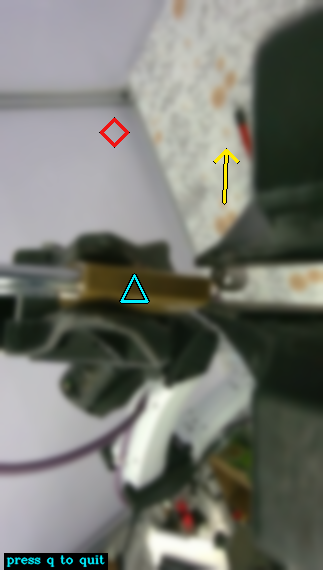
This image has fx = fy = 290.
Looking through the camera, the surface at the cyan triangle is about 9.1 cm away.
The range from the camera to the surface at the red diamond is 84.0 cm.
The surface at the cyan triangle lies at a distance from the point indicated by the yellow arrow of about 60.5 cm.
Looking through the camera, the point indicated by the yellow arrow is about 60.9 cm away.
